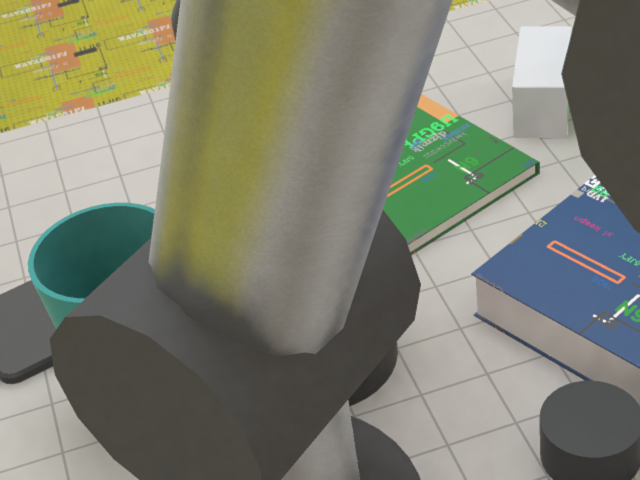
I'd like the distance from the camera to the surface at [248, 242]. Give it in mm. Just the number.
453

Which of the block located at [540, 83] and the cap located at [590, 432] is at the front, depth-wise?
cap

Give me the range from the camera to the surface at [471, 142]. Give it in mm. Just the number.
890

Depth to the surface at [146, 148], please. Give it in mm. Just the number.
947

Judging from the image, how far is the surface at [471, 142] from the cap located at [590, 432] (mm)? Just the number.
277

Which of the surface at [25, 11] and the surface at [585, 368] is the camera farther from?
surface at [25, 11]

